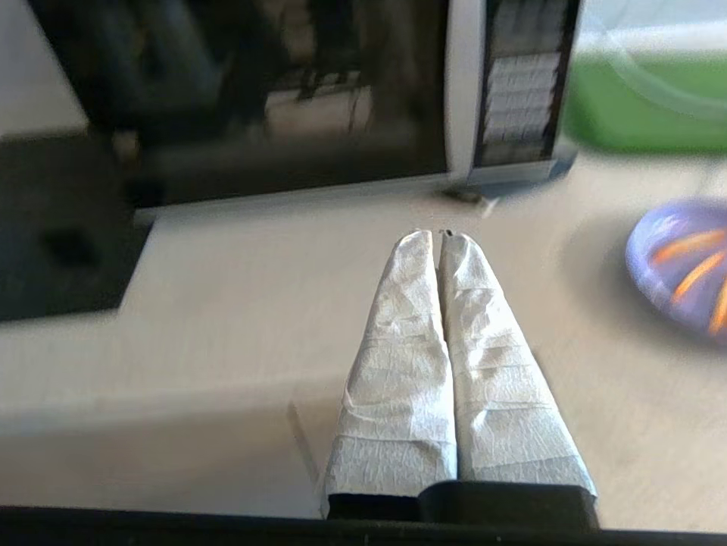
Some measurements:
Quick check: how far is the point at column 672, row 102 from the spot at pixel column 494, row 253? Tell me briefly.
0.417 metres or so.
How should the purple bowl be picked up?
Grip it gently by the rim and keep it level so the orange pieces inside don't fall out.
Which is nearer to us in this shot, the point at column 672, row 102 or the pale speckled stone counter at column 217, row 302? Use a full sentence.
It looks like the pale speckled stone counter is nearer.
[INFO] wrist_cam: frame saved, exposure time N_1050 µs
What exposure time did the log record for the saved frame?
The log recorded an exposure time of N_1050 µs.
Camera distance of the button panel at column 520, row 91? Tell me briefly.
Roughly 0.503 metres from the viewpoint.
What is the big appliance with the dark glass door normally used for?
Heating up food
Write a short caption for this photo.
Gripper above a kitchen counter
